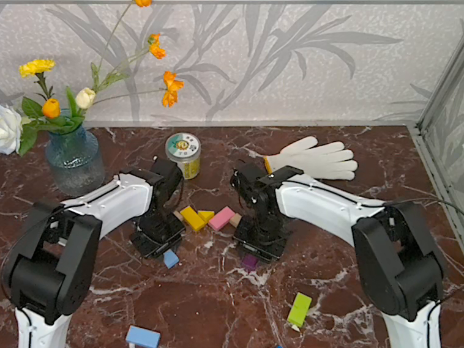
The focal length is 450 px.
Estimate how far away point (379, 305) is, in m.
0.583
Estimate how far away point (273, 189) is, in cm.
73.3
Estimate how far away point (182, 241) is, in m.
0.901
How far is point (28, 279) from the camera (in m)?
0.558
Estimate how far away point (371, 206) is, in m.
0.606
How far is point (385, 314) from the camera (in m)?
0.578
